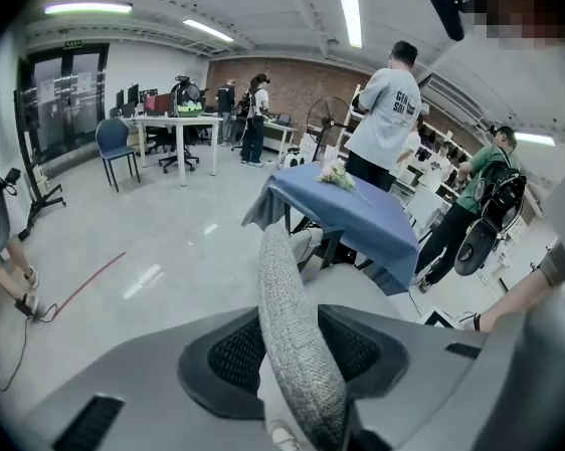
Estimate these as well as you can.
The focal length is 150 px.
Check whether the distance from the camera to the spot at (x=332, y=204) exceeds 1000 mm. no
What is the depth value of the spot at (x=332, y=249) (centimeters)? 49.7 cm
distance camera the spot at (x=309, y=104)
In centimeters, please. 313.2 cm
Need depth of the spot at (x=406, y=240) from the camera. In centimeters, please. 42.4 cm
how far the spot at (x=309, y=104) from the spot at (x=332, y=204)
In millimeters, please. 3919 mm
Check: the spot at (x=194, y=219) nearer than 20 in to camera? no
